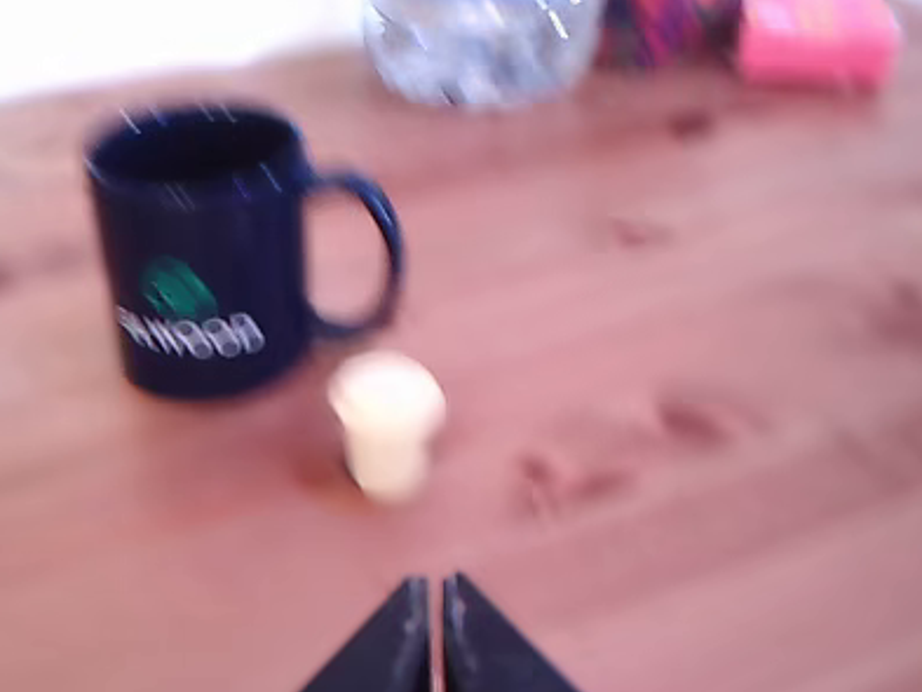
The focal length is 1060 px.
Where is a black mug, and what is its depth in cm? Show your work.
Location: (224, 235)
Edge pixels: (105, 267), (394, 214)
Size in the image = sqrt((394 - 105)^2 + (267 - 214)^2) = 294 px
True size: about 10.9 cm
Distance = focal length * true size / size in the image = 1060 * 10.9 / 294 = 39.3 cm
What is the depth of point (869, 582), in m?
0.345
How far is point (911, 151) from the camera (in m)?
0.599
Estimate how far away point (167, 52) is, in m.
0.694
